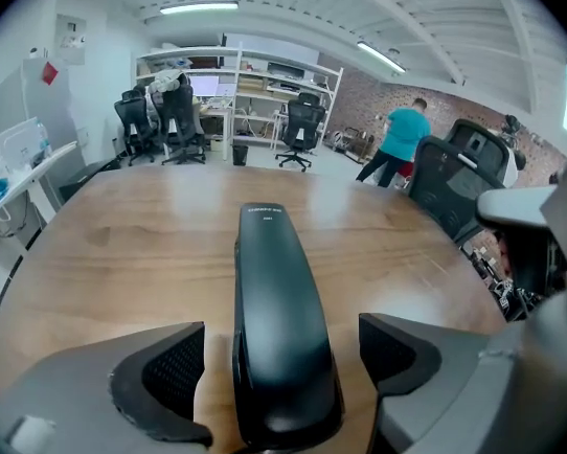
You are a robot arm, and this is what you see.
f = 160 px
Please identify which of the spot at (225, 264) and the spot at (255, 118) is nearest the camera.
the spot at (225, 264)
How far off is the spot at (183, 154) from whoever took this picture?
roughly 1.74 meters
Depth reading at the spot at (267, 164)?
roughly 2.27 meters
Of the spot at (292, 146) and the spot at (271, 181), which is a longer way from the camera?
the spot at (292, 146)
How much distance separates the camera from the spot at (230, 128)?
roughly 2.48 meters
